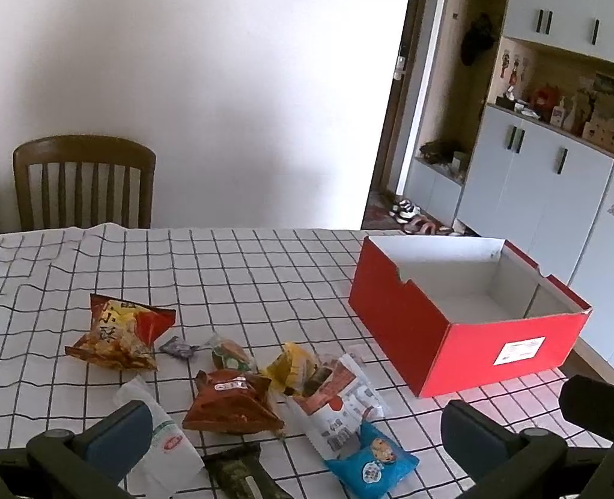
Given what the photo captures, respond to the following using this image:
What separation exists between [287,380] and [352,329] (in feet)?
0.536

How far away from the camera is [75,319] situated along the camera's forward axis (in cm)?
50.6

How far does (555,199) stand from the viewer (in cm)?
213.7

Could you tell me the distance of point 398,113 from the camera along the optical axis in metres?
3.316

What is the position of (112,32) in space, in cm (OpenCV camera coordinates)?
(-53.7, -62.6, 108.3)

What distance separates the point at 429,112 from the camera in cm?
318.9

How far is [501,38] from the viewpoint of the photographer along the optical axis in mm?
2377

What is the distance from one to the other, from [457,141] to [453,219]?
762mm

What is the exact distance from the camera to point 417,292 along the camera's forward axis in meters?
0.500

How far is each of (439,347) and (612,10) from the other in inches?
88.17

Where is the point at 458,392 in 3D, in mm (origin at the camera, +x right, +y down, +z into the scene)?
(185, 170, 507)

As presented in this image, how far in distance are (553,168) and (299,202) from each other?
4.900 ft

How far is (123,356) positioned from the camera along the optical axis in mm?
416

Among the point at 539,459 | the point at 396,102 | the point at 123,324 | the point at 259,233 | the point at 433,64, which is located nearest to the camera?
the point at 539,459

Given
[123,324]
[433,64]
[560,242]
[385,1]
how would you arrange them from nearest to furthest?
[123,324]
[385,1]
[560,242]
[433,64]

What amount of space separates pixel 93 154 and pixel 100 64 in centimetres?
26.6

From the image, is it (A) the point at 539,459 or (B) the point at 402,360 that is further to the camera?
(B) the point at 402,360

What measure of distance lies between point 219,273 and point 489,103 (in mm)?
2503

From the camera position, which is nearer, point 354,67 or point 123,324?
point 123,324

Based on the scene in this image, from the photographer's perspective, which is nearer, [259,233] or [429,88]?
[259,233]

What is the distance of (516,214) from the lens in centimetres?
240.7

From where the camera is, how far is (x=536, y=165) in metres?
2.250

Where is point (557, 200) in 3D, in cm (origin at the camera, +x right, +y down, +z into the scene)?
(132.3, -28.9, 212.1)
